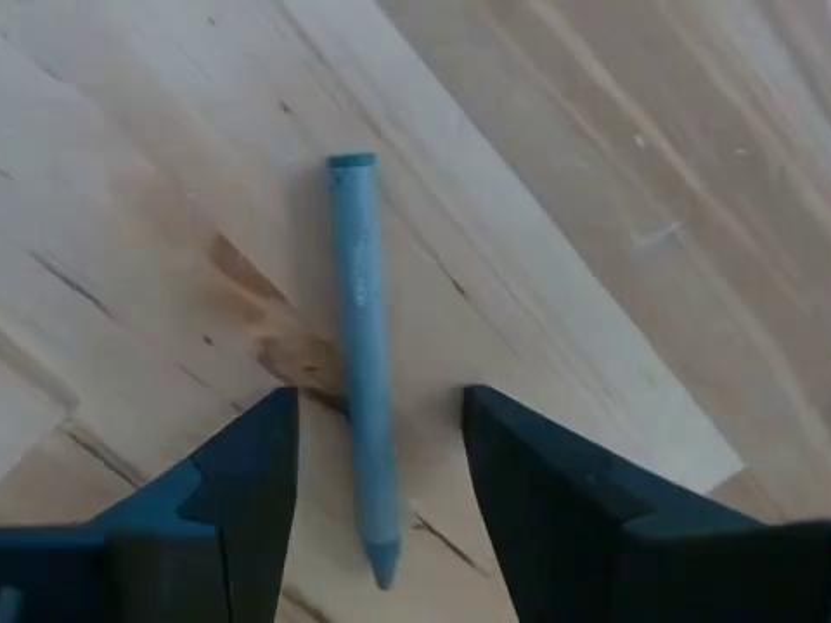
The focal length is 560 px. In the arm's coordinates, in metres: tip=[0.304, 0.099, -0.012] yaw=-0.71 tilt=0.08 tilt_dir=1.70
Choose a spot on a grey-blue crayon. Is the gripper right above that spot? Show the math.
Grey-blue crayon: at (360, 353)
Where the gripper would land: (390, 406)
Offset right in the picture: about -0.005 m
Offset up in the picture: about 0.012 m
Picture right, in the arm's axes = (cos(yaw), sin(yaw)) = (cos(-0.71), sin(-0.71)) = (0.758, -0.652)
Picture up, in the arm's axes = (-sin(yaw), cos(yaw)) = (0.652, 0.758)
Move = offset right * picture right + offset up * picture up = -0.005 * (0.758, -0.652) + 0.012 * (0.652, 0.758) = (0.004, 0.012) m
New position = tip + move = (0.304, 0.099) + (0.004, 0.012) = (0.308, 0.111) m
Distance to move = sqrt(0.004^2 + 0.012^2) = 0.013 m
Lined up (within 0.02 m)? 0.013 < 0.02, so yes
